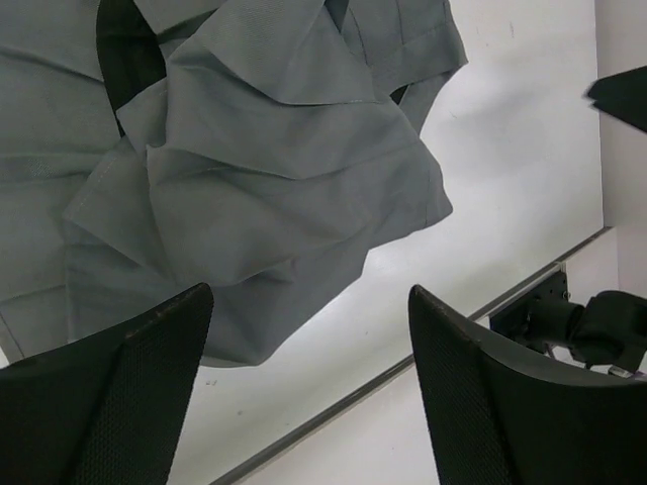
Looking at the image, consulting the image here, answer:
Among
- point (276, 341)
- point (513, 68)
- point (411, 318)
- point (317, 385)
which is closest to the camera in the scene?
point (411, 318)

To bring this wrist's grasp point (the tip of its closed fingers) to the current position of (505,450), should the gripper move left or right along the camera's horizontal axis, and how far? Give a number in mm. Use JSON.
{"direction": "right", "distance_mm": 38}

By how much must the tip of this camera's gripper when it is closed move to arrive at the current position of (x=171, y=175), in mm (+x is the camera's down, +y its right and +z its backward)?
(-55, -77, -66)

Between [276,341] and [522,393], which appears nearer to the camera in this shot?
[522,393]

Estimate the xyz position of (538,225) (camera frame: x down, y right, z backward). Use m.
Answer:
(-0.030, 0.311, -0.572)

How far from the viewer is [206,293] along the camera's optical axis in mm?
144

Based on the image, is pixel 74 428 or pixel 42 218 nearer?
pixel 74 428

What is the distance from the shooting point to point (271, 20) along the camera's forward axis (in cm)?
23.4

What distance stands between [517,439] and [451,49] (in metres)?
0.38

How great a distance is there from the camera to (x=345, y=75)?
26.6cm

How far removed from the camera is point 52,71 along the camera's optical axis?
23.9cm

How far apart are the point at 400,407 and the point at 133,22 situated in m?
0.42

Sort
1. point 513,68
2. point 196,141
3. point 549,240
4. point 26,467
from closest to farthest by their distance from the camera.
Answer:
point 26,467
point 196,141
point 513,68
point 549,240

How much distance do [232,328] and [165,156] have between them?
4.74 inches

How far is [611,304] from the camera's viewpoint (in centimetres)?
47.6

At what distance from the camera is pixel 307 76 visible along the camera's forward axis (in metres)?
0.26

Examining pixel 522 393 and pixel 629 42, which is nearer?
pixel 522 393

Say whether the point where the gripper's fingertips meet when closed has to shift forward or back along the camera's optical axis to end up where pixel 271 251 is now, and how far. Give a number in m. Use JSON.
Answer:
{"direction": "forward", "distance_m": 0.102}

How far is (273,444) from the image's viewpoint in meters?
0.35

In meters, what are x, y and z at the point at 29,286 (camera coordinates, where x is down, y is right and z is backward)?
(0.025, -0.182, -0.244)

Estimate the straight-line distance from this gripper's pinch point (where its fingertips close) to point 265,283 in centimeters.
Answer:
12.3

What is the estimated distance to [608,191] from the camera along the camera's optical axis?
0.69m

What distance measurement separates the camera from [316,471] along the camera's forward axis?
14.89 inches

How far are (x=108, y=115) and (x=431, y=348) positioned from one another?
0.830 ft

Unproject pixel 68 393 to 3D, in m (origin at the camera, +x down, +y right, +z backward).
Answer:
(0.025, -0.043, -0.067)

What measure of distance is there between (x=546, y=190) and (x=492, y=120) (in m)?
0.16

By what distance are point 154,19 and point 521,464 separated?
28.7 cm
